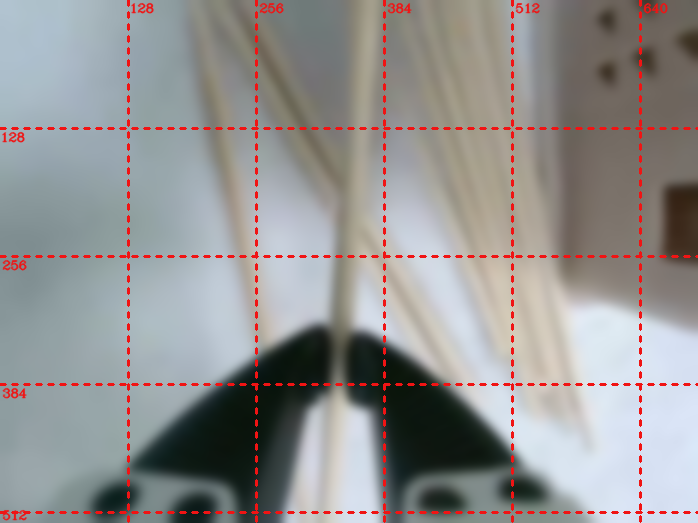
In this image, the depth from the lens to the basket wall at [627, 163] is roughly 0.163m.
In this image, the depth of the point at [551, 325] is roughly 0.208m.
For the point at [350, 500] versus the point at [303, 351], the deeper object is the point at [350, 500].
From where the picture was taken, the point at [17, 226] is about 0.164m away.
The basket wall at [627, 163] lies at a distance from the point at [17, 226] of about 0.203m.
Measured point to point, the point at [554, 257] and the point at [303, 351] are 0.127m apart.
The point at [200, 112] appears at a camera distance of 0.170m.
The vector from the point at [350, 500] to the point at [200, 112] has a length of 0.161m.
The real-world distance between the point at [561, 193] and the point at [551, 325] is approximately 0.055m.
